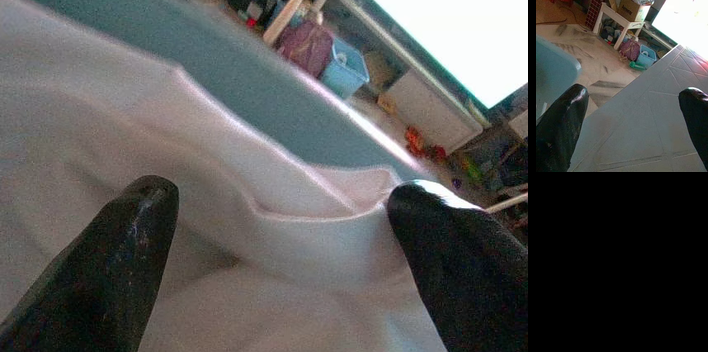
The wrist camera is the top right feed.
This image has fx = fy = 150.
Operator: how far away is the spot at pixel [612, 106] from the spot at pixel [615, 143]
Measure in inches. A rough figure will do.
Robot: 2 inches
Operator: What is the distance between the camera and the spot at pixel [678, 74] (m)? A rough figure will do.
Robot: 0.38 metres
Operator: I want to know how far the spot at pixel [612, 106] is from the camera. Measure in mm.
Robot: 191 millimetres
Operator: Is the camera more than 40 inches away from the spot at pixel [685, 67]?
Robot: no
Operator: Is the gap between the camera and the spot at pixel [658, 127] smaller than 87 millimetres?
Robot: no
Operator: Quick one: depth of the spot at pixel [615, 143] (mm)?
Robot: 155 millimetres
